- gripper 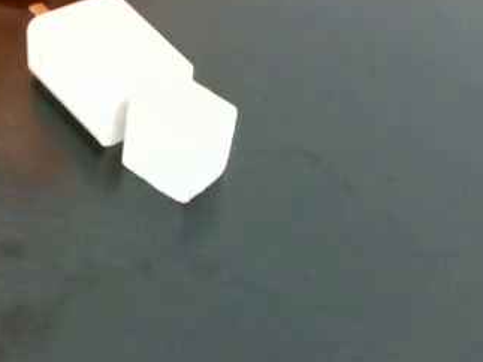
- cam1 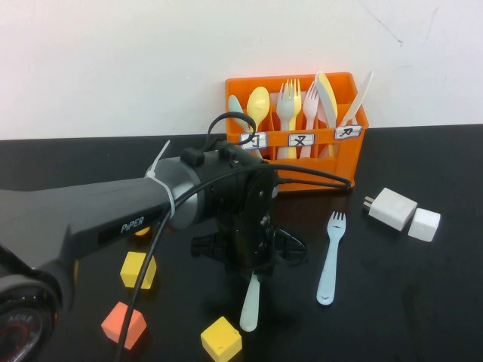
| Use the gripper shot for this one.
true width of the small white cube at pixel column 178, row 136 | 4.5 centimetres |
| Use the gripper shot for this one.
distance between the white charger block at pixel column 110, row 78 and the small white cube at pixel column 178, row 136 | 3.9 centimetres |
